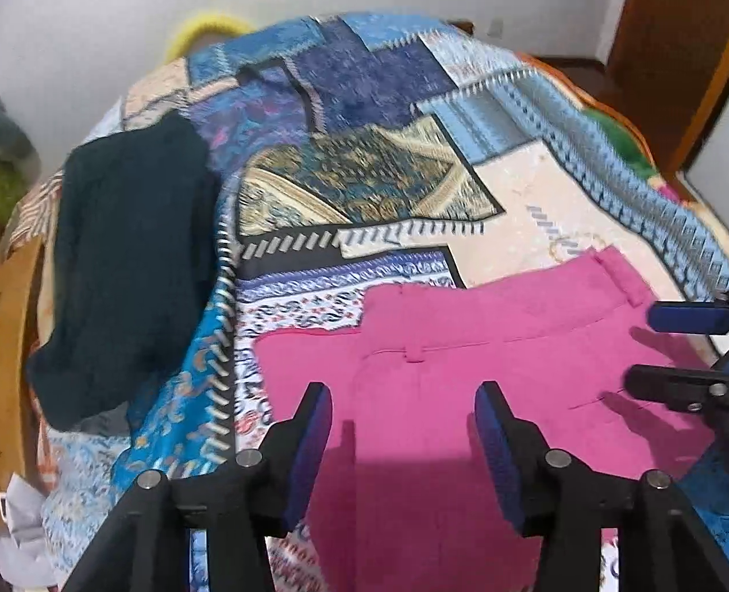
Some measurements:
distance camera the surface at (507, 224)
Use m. The surface at (507, 224) sits about 0.301 m away.
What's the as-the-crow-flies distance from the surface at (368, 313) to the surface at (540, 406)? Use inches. Roughly 4.2 in in a straight line.
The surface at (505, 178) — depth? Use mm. 332 mm or so.
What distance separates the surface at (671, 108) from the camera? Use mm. Roughly 1154 mm.
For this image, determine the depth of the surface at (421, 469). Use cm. That's 13.9 cm.
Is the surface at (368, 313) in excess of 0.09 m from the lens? Yes.
